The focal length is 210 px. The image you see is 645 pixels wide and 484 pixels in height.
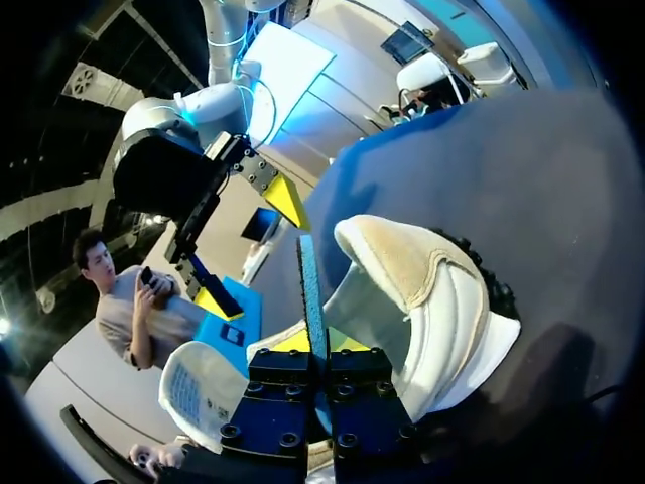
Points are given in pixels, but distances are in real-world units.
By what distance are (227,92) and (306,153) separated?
6.286ft

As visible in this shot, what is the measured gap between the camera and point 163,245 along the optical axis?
6.941 feet

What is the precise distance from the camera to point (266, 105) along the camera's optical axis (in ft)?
4.88

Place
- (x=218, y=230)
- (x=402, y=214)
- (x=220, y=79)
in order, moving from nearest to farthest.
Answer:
(x=402, y=214)
(x=220, y=79)
(x=218, y=230)

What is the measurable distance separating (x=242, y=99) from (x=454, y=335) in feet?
1.24

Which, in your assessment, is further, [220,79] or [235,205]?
[235,205]

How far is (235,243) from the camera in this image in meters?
2.40

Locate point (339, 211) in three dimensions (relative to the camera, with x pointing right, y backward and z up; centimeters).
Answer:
(4.2, -48.9, 8.2)

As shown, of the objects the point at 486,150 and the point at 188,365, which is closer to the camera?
the point at 188,365

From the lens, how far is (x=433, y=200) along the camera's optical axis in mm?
229

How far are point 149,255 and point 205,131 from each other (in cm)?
254.1

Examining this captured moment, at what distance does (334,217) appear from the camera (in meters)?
0.50

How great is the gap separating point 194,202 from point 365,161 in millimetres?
469

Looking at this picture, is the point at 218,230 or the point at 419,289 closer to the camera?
the point at 419,289

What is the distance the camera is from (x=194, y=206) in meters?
0.17

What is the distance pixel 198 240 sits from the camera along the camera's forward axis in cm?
232.6

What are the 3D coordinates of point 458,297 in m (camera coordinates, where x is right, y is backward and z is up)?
(0.051, -0.066, -0.019)

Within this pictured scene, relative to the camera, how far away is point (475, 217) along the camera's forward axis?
6.40 inches

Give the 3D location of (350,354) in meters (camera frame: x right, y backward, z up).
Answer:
(0.013, -0.085, -0.047)

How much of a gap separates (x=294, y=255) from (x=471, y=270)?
1.791 feet

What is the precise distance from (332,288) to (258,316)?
332 millimetres

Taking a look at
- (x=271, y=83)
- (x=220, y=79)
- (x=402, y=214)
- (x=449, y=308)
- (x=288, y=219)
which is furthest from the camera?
(x=271, y=83)

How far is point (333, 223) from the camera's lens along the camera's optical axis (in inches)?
18.83
